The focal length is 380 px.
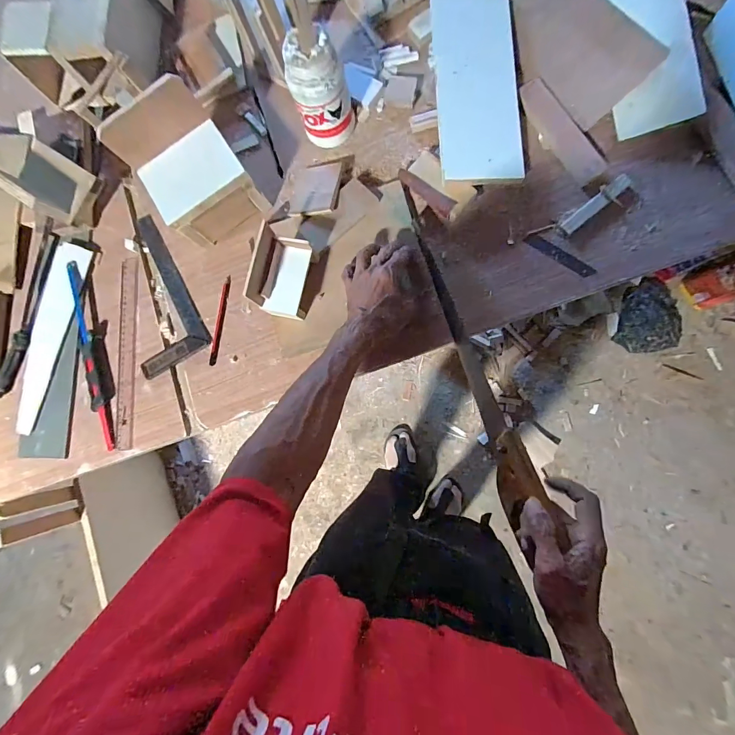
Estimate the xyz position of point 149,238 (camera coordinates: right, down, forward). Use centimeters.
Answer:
(-35.9, -21.3, 62.2)

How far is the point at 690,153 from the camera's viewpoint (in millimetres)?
511

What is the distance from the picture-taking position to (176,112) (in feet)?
1.65

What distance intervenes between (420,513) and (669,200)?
0.98 meters

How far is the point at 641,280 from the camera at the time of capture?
3.972 feet

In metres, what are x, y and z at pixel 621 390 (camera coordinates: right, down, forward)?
(0.816, 0.074, 1.213)

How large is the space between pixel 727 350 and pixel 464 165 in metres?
1.24

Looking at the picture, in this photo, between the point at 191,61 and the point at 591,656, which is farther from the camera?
the point at 191,61

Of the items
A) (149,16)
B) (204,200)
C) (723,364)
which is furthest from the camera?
(723,364)

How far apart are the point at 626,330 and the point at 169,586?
1373 mm

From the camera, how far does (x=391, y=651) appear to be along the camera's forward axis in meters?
0.27

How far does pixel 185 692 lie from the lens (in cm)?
17.0

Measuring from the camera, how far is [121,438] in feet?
1.92

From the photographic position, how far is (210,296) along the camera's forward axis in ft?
1.93

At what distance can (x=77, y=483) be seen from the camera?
1010 mm

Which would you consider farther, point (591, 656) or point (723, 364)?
point (723, 364)

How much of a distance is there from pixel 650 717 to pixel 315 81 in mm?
1807

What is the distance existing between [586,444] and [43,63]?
5.067ft

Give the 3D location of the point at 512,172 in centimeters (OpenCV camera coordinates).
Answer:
(20.1, -26.9, 52.3)

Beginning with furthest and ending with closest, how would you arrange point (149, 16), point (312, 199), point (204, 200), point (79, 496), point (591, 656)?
point (79, 496), point (149, 16), point (312, 199), point (204, 200), point (591, 656)

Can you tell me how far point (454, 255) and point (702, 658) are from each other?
55.33 inches

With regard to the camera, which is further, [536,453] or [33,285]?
[536,453]

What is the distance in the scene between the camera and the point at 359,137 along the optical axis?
1.951ft
